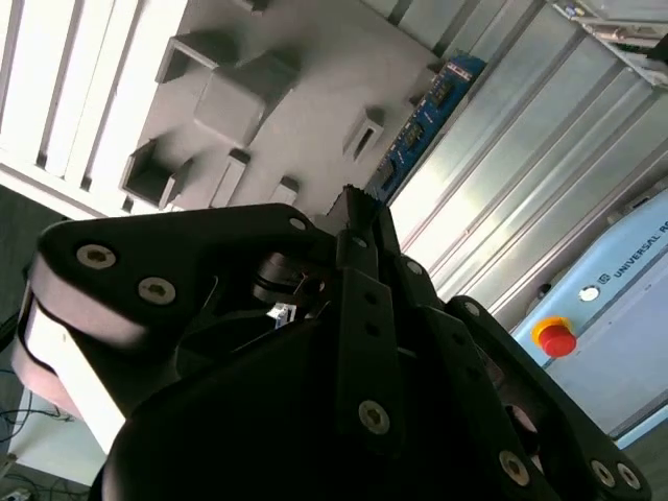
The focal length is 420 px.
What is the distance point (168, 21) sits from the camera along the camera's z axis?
29.8 cm

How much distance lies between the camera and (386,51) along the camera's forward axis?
0.30m

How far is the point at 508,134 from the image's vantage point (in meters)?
0.33

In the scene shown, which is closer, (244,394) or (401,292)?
(244,394)

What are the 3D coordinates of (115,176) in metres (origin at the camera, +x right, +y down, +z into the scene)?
(-0.193, -0.062, 0.365)

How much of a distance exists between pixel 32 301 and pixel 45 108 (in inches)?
13.37

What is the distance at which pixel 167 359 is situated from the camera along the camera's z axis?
75 mm

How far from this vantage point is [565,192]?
1.153ft

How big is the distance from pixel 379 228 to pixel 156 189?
25.3 centimetres

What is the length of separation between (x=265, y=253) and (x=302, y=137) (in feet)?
0.80

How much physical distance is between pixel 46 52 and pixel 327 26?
217 mm

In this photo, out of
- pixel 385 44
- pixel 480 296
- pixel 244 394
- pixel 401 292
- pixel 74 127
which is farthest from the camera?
pixel 480 296

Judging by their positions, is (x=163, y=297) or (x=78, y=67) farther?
(x=78, y=67)

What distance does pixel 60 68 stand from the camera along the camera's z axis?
319mm

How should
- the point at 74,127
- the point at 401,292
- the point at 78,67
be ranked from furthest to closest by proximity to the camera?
the point at 74,127, the point at 78,67, the point at 401,292

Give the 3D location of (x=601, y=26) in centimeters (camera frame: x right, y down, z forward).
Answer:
(16.6, -13.6, 25.2)

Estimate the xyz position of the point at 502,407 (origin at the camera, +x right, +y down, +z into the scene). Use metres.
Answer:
(0.034, 0.032, 0.082)

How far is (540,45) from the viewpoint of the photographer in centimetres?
29.6

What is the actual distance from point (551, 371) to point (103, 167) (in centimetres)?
46.7

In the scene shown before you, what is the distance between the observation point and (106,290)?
0.230ft

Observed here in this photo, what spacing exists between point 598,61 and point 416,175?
153 millimetres

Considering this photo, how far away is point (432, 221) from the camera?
37.2 centimetres
